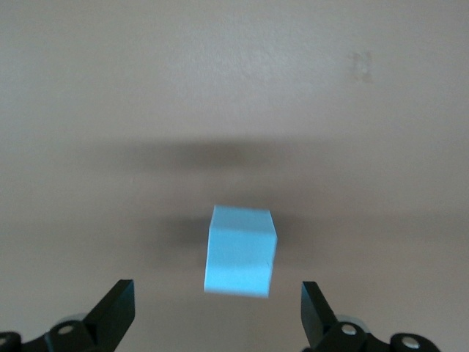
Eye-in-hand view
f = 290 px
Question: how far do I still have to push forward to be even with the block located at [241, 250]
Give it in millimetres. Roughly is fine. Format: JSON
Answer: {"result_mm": 72}

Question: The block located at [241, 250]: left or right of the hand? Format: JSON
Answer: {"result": "right"}

